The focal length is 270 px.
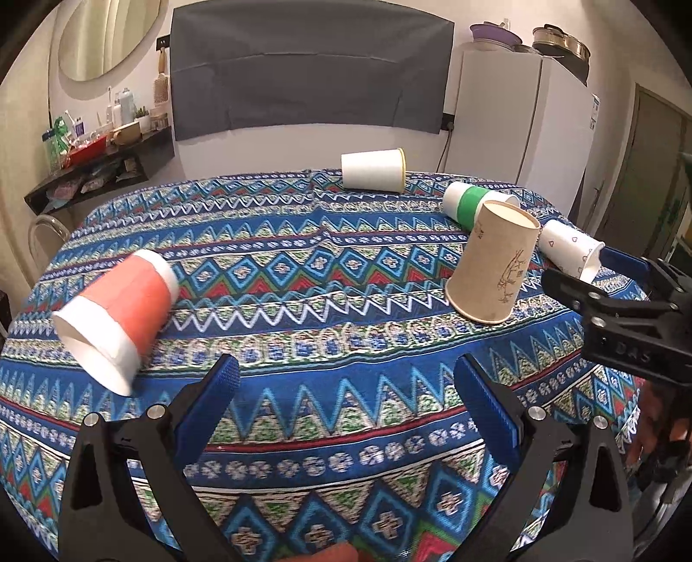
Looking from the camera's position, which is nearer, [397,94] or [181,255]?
[181,255]

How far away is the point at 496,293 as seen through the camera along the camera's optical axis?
0.185 meters

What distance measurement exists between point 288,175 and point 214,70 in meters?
0.759

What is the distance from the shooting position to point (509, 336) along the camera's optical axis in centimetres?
19.5

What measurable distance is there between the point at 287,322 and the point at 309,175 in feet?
1.024

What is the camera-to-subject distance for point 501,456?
0.061 metres

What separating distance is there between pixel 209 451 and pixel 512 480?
14.5 cm

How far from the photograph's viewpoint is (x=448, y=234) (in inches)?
12.44

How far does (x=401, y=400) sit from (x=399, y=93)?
46.11 inches

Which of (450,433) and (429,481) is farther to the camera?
(450,433)

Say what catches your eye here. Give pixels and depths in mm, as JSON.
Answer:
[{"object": "orange-banded cup", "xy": [117, 316], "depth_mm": 111}]

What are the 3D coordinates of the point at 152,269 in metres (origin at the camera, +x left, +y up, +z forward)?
(0.135, 0.008, 0.151)

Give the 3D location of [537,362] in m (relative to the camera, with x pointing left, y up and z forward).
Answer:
(-0.162, -0.068, 0.174)

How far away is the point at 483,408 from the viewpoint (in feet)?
0.264

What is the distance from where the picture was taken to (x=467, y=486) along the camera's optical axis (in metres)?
0.105

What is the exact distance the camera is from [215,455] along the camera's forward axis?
0.366ft

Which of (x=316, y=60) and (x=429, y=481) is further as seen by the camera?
(x=316, y=60)

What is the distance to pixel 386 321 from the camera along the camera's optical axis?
20.0cm
